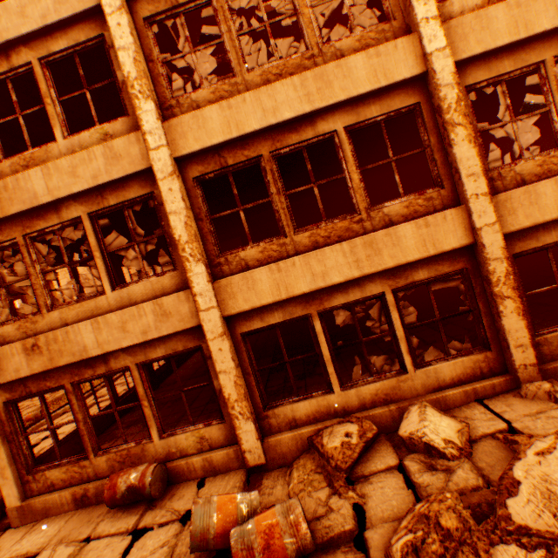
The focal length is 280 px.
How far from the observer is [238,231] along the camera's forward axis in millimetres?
14984

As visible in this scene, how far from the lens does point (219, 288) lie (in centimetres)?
509

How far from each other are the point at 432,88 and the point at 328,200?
7.72 m

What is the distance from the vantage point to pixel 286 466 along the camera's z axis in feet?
16.6

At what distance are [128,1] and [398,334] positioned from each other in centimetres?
778

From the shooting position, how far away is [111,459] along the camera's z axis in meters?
5.50

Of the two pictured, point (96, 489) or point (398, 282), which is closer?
point (398, 282)

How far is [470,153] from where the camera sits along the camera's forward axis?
4.65 m

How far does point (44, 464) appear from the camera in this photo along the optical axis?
5684 mm

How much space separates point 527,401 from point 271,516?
425cm

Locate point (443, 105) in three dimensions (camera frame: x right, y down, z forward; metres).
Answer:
(2.73, -2.89, 4.64)

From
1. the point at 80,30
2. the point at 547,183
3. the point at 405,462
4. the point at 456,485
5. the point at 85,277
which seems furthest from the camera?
the point at 85,277

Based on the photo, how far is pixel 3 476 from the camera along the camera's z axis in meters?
5.53

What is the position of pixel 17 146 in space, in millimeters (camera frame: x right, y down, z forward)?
(-7312, -3723, 7812)

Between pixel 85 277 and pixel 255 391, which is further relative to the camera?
pixel 85 277

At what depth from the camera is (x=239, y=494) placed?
3799 mm

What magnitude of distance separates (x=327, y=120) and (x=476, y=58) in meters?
2.67

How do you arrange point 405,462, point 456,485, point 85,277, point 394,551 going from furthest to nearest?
point 85,277
point 405,462
point 456,485
point 394,551

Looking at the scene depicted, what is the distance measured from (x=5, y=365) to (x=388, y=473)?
7.14 metres

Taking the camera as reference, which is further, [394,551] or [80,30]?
[80,30]

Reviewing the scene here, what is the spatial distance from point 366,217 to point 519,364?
3598 mm

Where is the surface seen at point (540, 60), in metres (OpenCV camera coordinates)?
(4.42, -3.68, 4.70)

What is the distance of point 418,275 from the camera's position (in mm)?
4984
